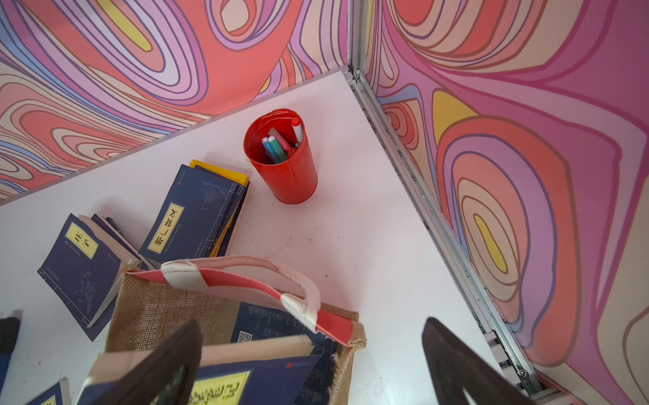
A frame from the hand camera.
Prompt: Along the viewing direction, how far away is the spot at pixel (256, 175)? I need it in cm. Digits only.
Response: 53.8

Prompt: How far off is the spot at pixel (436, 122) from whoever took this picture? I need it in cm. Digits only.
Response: 39.1

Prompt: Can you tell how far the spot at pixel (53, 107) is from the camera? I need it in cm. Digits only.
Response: 50.3

